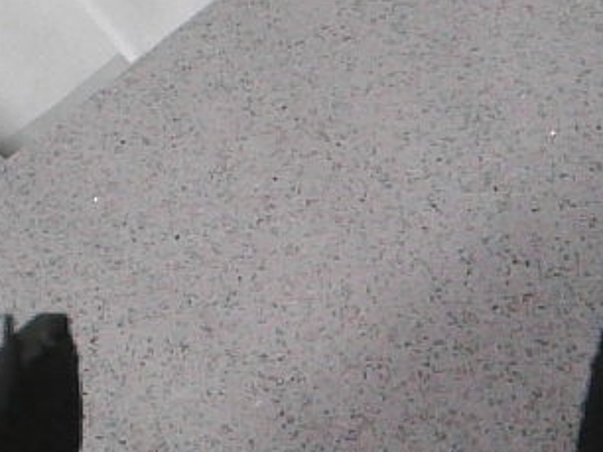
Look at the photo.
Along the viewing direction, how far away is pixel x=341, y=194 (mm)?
It's 467 mm away.
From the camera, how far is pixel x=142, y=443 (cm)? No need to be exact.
Somewhere near 45 cm.
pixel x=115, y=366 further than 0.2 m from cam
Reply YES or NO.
YES
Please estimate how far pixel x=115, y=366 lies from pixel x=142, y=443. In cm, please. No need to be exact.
roughly 4 cm
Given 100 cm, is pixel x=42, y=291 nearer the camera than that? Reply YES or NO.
YES
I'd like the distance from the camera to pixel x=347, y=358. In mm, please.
Looks like 435 mm.
